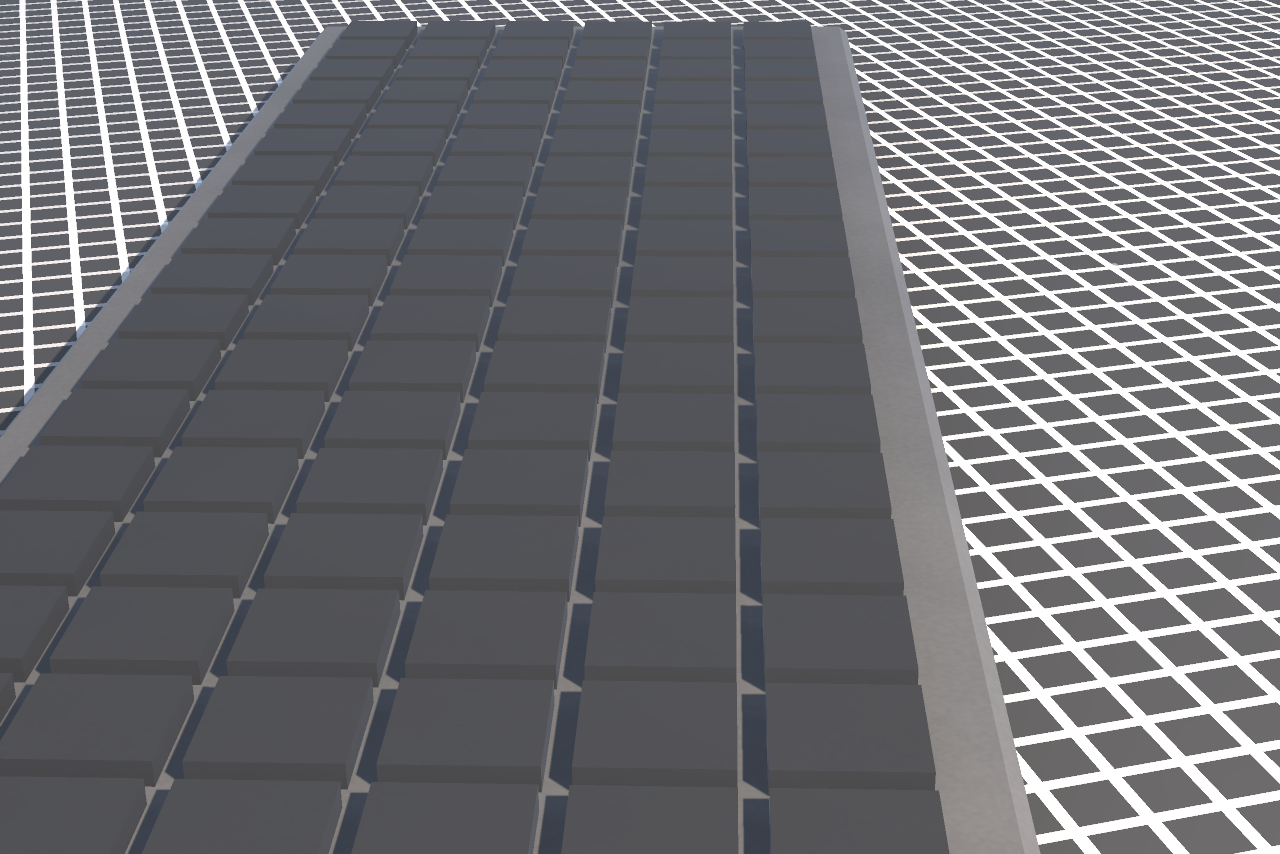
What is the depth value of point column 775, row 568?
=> 23.2 cm
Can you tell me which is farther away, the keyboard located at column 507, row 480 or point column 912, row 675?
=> the keyboard located at column 507, row 480
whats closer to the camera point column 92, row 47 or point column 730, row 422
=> point column 730, row 422
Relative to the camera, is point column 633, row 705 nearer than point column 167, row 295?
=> yes
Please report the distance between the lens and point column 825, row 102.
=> 42.9 cm
